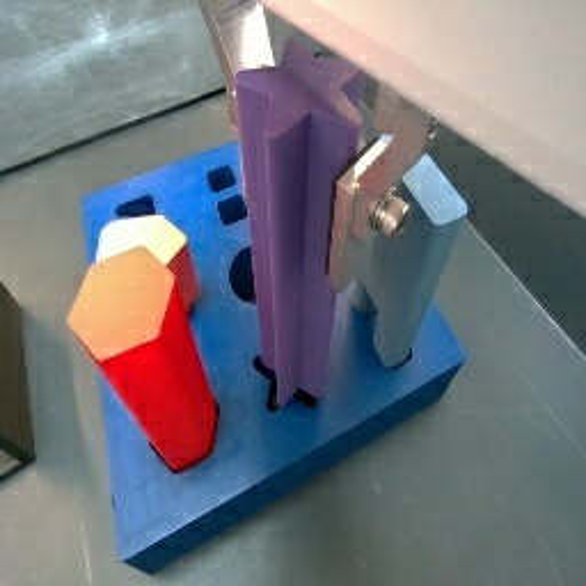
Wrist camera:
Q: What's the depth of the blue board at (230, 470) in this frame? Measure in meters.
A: 0.208 meters
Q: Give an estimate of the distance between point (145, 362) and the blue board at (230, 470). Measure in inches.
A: 3.7 inches
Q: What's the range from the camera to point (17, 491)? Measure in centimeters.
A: 24.9 centimeters
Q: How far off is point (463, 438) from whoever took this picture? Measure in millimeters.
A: 266 millimeters
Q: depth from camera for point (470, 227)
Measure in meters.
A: 0.361 meters
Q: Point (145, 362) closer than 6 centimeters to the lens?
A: no
